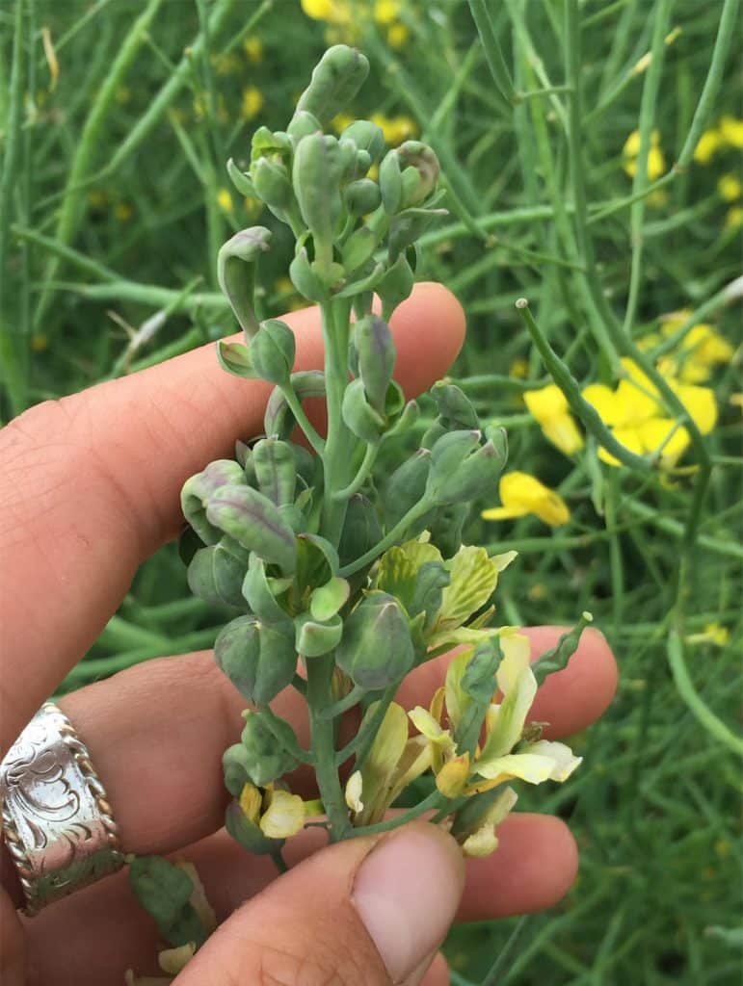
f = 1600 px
Looking at this photo, is the deformed flower bud at 241,274 or the pale yellow flower at 528,500 farther from where the picture was taken?
Answer:
pale yellow flower
Looking at this photo, is the green seed pod at 319,190 or the yellow canola flower in background at 650,415 farther from where the picture was taken?
Answer:
yellow canola flower in background
Looking at this photo, is the green stem at 325,744 or the spot at pixel 558,692 farther from where the picture was taken?
Answer:
spot at pixel 558,692
Looking at this photo, is the spot at pixel 202,579 or the spot at pixel 592,676 farther from where the picture was taken?
Answer:
spot at pixel 592,676
Let me know whether the spot at pixel 382,756 is farther from the camera than 0.089 meters. True or false?
Answer:
true
